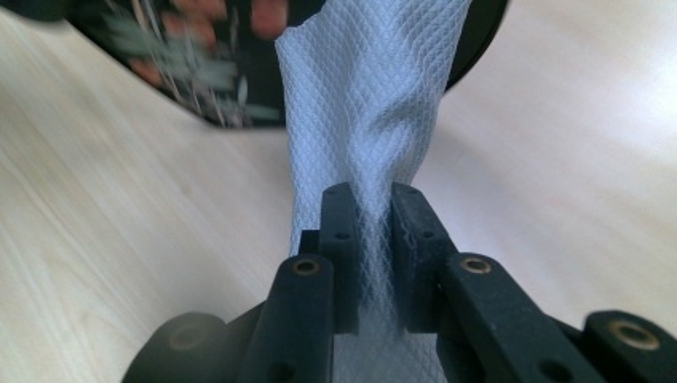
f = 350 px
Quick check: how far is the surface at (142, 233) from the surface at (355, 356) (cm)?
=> A straight line from the surface at (142, 233) to the surface at (355, 356) would be 16.0 centimeters long.
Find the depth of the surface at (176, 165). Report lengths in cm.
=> The surface at (176, 165) has a depth from the camera of 20.8 centimeters.
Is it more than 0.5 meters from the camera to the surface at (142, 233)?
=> no
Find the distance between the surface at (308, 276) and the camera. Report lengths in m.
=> In camera coordinates, the surface at (308, 276) has a depth of 0.064 meters.
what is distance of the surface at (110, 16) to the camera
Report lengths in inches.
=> The distance from the camera to the surface at (110, 16) is 5.6 inches.
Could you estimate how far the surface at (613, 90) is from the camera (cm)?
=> The distance between the lens and the surface at (613, 90) is 21.5 centimeters.
